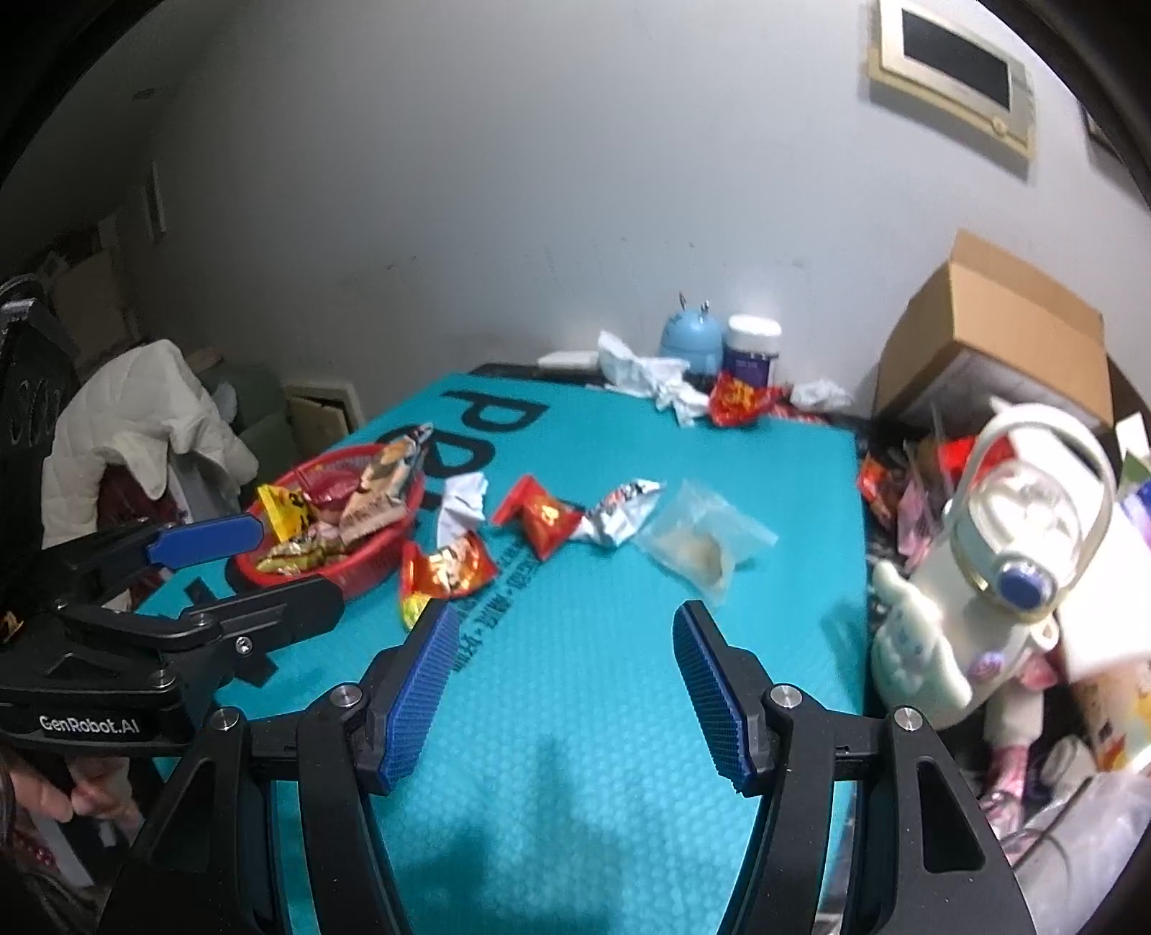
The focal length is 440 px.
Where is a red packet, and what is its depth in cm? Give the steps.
Location: (549, 521)
Edges: (506, 497), (566, 540)
Span in pixels = √((566 - 506)² + (540 - 497)²) = 74 px
Actual span ≈ 6.1 cm
Depth = focal length · actual span / span in pixels = 440 · 6.1 / 74 = 36.3 cm
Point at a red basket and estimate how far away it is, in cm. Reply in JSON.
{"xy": [373, 559], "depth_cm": 30.2}
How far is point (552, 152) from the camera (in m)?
0.483
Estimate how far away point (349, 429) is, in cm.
104.1
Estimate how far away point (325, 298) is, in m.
0.839
